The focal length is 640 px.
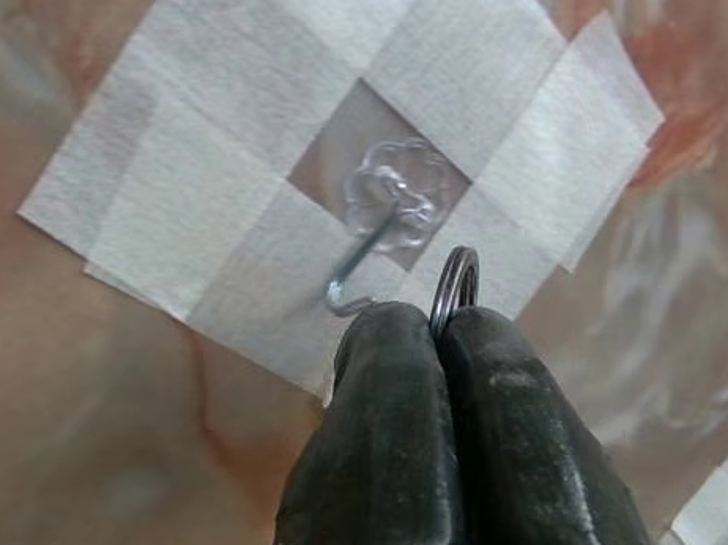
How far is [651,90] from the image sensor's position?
14.6 centimetres

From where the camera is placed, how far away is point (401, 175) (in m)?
0.129

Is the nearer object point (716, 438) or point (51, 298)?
point (51, 298)

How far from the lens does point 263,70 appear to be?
0.112 metres

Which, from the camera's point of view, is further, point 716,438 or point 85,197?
point 716,438

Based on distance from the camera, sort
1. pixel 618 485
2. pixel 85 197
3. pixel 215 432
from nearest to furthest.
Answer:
pixel 618 485 < pixel 85 197 < pixel 215 432

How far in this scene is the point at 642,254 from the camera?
6.44 inches

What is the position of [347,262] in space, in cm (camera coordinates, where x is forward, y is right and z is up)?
(13.1, -0.4, 0.2)

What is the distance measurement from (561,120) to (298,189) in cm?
6.1

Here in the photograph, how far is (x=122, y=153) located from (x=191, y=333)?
0.119 feet

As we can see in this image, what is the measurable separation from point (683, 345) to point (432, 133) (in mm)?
110

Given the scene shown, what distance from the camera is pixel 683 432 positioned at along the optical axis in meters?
0.200

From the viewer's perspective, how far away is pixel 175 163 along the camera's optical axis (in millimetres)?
112

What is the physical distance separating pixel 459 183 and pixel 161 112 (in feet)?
0.199

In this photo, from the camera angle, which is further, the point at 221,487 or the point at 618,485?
the point at 221,487

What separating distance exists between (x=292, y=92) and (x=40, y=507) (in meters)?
0.094

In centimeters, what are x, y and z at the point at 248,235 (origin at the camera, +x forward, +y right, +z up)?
(12.1, -2.2, 0.7)

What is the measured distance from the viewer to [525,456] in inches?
2.41

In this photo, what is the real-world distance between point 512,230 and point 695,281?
0.068m

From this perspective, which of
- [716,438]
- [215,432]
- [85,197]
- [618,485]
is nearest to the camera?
[618,485]

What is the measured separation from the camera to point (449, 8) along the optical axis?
12.1 cm

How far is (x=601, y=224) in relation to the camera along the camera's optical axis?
0.154 m

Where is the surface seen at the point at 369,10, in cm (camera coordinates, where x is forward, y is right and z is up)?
(11.5, 0.1, 4.7)
